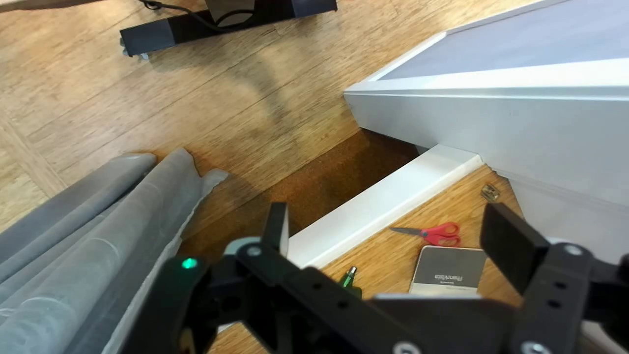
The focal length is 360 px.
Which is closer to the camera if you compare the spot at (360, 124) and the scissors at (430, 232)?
The scissors at (430, 232).

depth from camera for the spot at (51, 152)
115.7 cm.

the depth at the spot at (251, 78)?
120.3 cm.

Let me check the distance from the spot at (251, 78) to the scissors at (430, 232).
83.7 cm.

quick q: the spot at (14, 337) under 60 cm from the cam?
Yes.

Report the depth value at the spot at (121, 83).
113.7 cm.

